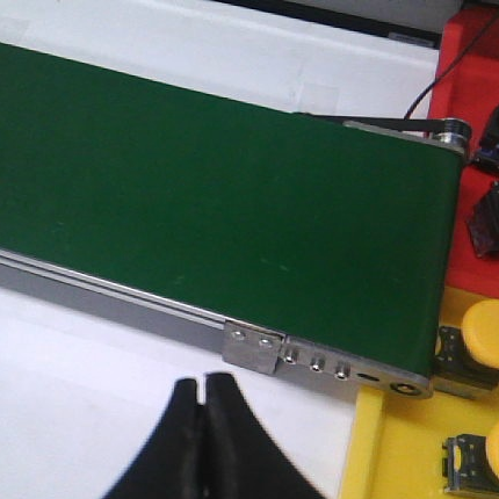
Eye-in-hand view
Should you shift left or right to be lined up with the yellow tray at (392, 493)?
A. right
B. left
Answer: A
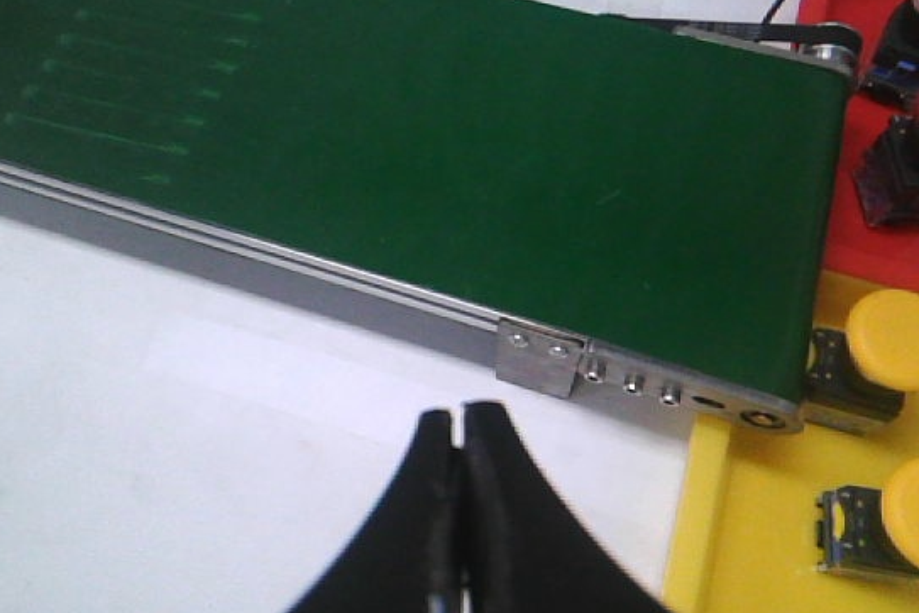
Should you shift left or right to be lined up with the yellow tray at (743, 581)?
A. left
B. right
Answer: B
